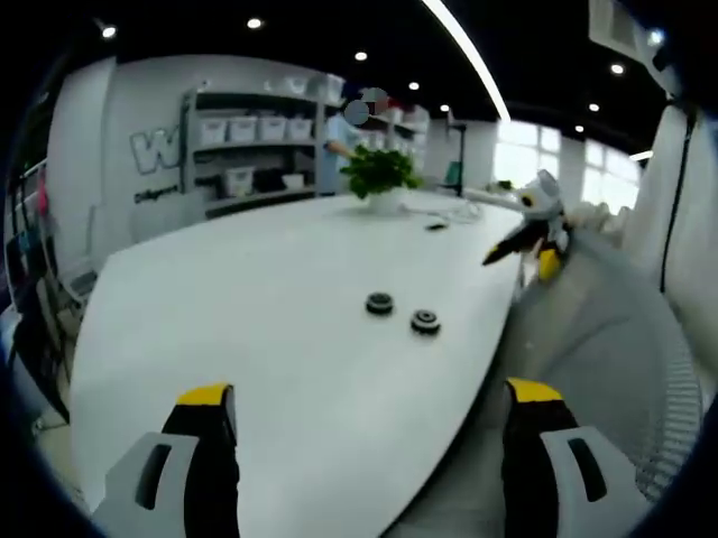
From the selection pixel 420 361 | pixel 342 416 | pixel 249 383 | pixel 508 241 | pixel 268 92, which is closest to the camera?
pixel 342 416

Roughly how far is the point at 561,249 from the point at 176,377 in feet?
1.98

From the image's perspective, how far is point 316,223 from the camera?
844 mm

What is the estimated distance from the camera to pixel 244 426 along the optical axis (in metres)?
0.17

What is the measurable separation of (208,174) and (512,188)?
4.72m

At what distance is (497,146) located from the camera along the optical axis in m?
3.98

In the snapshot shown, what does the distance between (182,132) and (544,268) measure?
2858 mm

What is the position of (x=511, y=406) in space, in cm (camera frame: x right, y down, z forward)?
(6.3, 5.6, 7.7)

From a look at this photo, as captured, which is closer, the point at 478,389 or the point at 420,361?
the point at 478,389

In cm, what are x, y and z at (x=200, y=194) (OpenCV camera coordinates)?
(-88.3, -43.9, 101.3)

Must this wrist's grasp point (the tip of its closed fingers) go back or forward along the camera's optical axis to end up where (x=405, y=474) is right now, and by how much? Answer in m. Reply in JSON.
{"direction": "forward", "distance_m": 0.030}

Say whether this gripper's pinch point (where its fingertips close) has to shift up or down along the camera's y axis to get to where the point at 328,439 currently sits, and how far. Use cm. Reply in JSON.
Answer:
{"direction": "down", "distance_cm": 8.8}

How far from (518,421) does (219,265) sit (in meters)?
0.60

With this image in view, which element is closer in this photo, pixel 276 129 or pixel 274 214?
pixel 274 214

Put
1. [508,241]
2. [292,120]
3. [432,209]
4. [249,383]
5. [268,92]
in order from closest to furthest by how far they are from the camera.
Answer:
[249,383], [508,241], [432,209], [268,92], [292,120]

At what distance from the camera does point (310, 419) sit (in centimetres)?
19.4

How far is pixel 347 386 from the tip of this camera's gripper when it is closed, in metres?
0.14

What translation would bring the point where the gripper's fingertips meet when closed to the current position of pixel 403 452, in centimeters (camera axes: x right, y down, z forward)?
(3.1, 9.6, 5.1)

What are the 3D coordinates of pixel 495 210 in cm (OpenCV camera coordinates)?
(94.5, -47.5, 149.8)

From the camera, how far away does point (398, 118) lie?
3.27 m

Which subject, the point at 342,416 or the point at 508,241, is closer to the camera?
the point at 342,416

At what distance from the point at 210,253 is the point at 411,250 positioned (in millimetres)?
554

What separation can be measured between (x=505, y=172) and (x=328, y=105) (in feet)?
12.51

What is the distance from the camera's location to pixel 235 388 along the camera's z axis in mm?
214

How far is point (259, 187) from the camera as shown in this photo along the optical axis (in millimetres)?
2343

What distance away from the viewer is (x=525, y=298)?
14.49 inches

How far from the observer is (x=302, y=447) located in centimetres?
16.6
